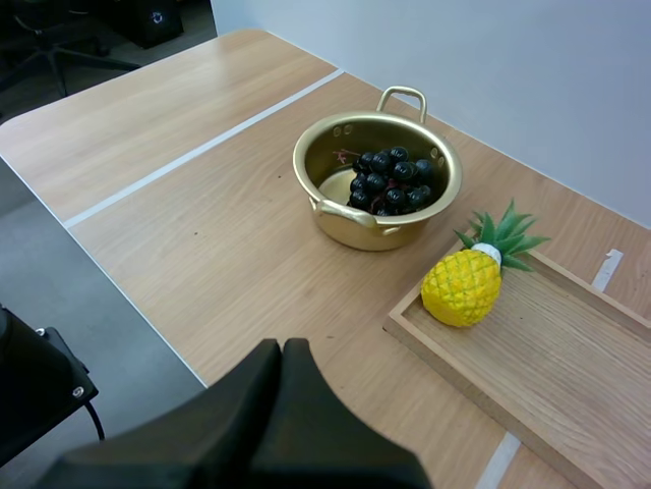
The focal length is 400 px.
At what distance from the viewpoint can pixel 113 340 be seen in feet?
3.529

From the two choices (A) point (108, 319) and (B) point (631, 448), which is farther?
(A) point (108, 319)

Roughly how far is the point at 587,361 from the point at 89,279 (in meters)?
1.272

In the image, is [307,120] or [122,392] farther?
[122,392]

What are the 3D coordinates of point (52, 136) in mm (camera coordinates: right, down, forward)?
(-350, -143, 495)

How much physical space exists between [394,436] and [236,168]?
33.6cm

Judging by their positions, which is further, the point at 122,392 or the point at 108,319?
the point at 108,319

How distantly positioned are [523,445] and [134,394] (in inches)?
38.16

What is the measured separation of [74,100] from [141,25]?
1656mm

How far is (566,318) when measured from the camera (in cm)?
35.9

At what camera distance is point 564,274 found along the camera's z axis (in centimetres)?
37.1

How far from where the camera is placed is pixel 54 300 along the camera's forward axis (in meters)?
1.138

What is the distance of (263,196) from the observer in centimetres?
44.8

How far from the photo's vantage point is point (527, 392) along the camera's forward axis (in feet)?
1.038

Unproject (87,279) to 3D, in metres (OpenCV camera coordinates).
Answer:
(-0.727, 0.094, 1.184)

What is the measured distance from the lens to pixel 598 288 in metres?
0.391

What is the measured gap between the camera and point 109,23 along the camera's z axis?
204.1 cm

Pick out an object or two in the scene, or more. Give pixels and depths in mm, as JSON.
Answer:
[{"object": "wooden tray", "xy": [549, 345], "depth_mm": 342}]
